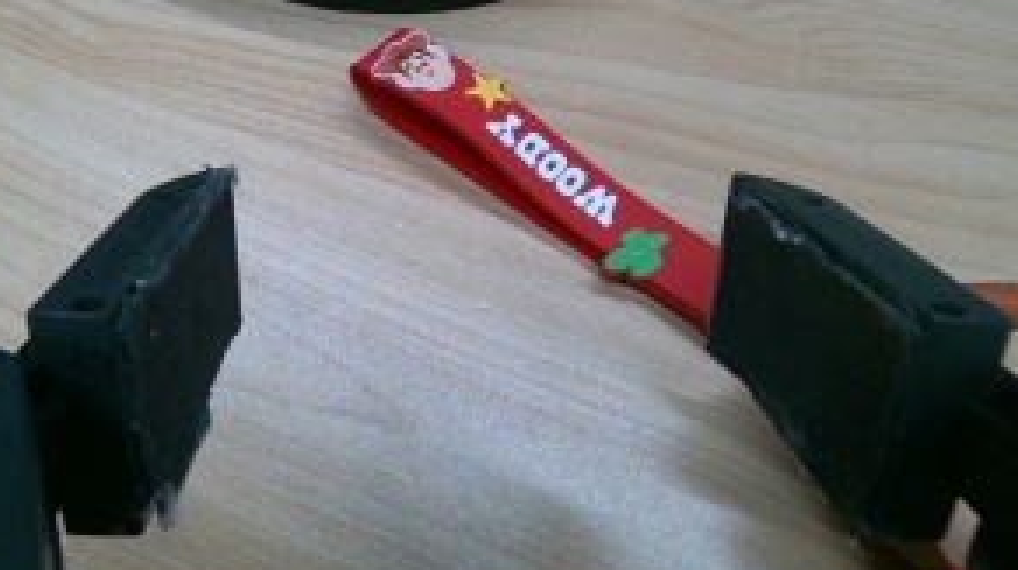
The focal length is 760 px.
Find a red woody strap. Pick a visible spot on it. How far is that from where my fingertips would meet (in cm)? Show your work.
Where the fingertips would meet: at (475, 239), depth ≈ 11.2 cm
Red woody strap: at (540, 176), depth ≈ 15.8 cm
Forward = object depth - fingertip depth = 15.8 - 11.2 = 4.6 cm
Right of the fingertips ≈ 1.7 cm
Down from the fingertips ≈ -1.0 cm
Distance = √(forward² + right² + down²) = √(4.6² + 1.7² + (-1.0)²) = 5.0 cm
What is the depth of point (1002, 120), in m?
0.194
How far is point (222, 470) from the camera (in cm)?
12.5
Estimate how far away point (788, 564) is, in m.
0.122
